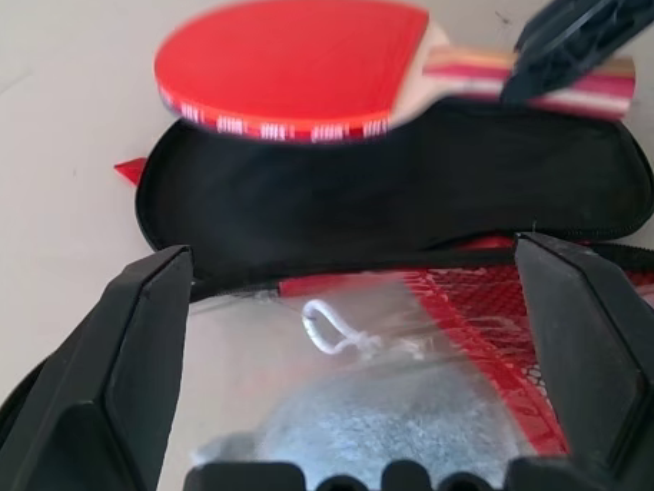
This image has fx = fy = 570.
camera depth of pixel x=295, y=264: 27.7 cm.
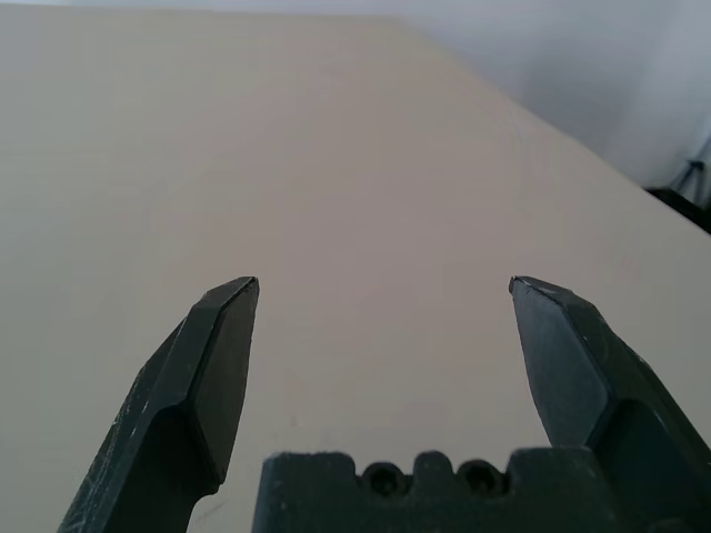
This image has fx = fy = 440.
camera depth of pixel x=670, y=426: 6.9 cm.
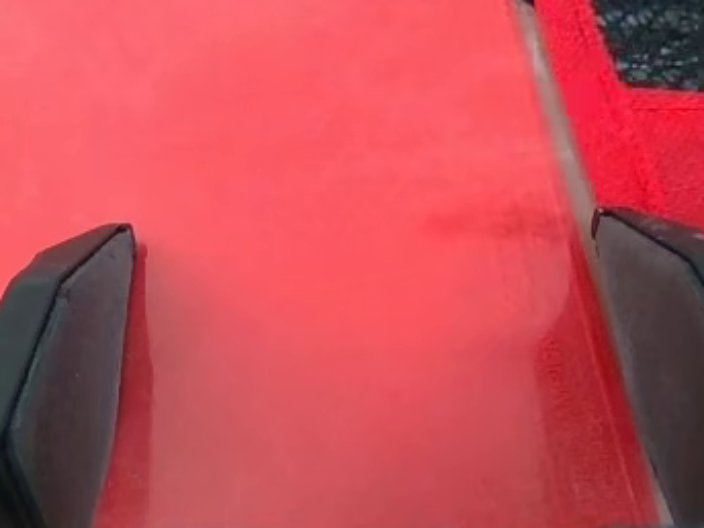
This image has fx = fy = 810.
camera depth of pixel x=565, y=467: 12.0 cm.
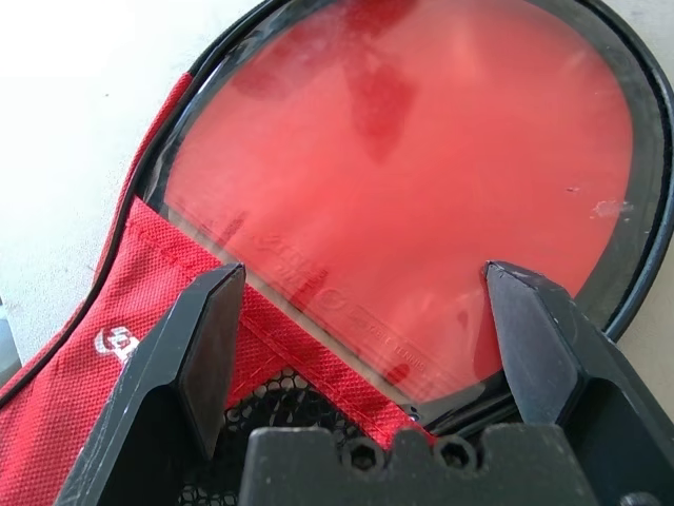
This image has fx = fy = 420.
camera depth of pixel x=398, y=299: 13.1 cm.
